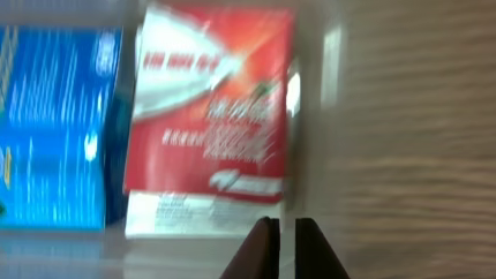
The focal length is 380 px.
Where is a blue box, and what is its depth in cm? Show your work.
Position in the image: (46, 73)
Edge pixels: (35, 228), (43, 26)
Size in the image = √((43 - 35)² + (228 - 26)²) = 202 px
True size ≈ 11.1 cm
Distance = focal length · true size / size in the image = 380 · 11.1 / 202 = 20.9 cm
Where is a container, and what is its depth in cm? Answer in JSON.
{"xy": [23, 270], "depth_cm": 23.1}
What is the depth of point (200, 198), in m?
0.162
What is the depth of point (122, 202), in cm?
21.4
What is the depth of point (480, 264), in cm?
22.9
